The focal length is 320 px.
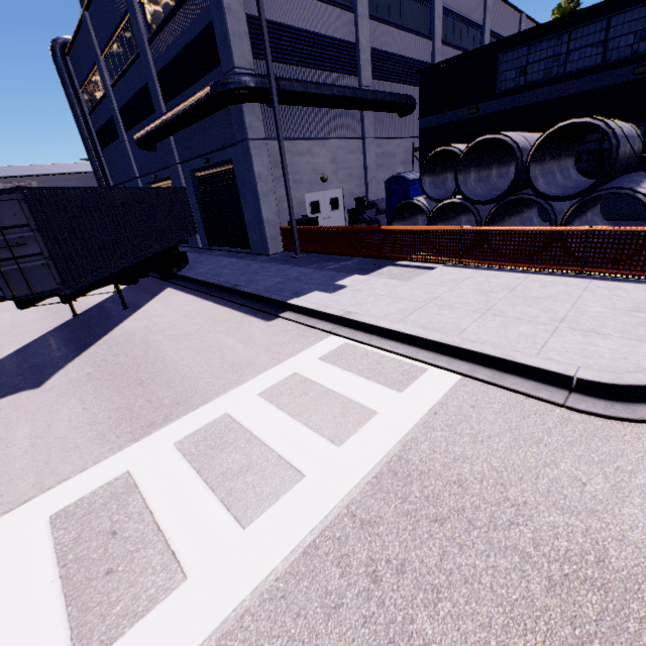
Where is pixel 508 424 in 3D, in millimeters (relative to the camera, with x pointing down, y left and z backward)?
(1283, -2343, -4086)

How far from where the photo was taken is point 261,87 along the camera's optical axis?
41.4 ft

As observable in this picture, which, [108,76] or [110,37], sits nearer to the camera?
[110,37]

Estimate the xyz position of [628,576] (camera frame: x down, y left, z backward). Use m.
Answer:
(1.96, -2.36, -2.50)

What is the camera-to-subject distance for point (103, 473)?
13.6ft

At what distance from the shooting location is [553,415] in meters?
4.14

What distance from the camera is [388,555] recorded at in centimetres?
285

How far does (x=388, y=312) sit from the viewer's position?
721 cm

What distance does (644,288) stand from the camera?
22.1ft

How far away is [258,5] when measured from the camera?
1138 centimetres

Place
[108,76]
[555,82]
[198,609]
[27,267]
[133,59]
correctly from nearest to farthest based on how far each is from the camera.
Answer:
[198,609] → [27,267] → [555,82] → [133,59] → [108,76]

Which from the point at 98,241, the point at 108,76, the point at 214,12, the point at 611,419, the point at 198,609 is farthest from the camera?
the point at 108,76

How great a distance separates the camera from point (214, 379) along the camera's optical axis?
19.6 feet

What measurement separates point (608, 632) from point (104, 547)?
427 centimetres

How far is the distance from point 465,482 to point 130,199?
514 inches

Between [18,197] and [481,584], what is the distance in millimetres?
10159

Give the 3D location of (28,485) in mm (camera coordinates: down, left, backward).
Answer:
(2067, 3754, -4121)

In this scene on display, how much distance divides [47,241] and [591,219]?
54.8 feet

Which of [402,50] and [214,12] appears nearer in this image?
[214,12]

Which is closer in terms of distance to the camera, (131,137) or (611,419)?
(611,419)

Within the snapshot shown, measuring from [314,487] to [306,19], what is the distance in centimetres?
1952

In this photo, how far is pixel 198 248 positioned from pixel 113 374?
16.6 metres

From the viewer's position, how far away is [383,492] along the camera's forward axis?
3424 millimetres
